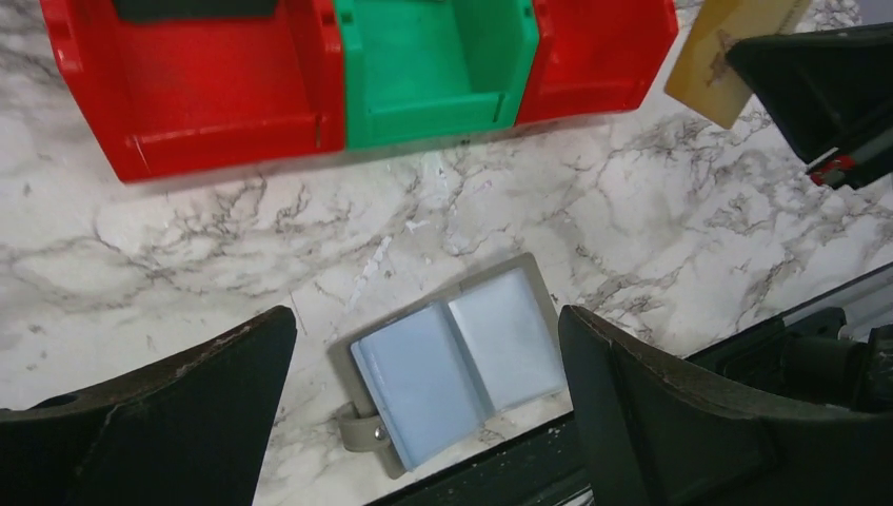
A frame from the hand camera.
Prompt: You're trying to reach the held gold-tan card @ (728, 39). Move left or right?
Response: right

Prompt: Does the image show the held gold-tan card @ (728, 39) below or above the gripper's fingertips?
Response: above

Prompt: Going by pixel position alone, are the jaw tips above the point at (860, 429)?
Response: yes

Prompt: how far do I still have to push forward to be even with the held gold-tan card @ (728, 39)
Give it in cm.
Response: roughly 18.8 cm

